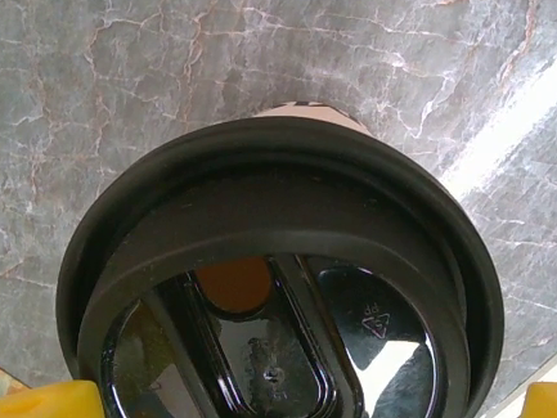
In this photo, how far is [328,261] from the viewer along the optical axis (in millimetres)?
82

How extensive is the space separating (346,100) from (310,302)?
124 mm

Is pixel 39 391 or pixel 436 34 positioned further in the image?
pixel 436 34

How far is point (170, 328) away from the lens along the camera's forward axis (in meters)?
0.088

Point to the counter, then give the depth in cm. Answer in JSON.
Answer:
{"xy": [91, 36], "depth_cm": 19.1}

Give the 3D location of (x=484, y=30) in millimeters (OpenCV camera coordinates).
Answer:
(75, -65, 181)

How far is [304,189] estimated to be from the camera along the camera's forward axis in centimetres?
8.6

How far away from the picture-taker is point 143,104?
199mm

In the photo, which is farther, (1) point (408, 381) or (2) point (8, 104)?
(2) point (8, 104)

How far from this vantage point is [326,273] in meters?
0.083

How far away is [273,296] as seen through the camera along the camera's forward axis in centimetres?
8.7

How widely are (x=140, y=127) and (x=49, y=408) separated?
5.47 inches

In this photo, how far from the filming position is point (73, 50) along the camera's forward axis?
19.3 cm

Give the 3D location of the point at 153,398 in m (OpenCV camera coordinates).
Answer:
(-0.024, 0.036, 0.096)

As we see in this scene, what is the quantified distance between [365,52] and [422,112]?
0.032 meters

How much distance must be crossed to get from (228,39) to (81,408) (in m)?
0.140

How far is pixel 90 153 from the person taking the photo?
0.207 metres

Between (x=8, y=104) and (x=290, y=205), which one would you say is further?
(x=8, y=104)
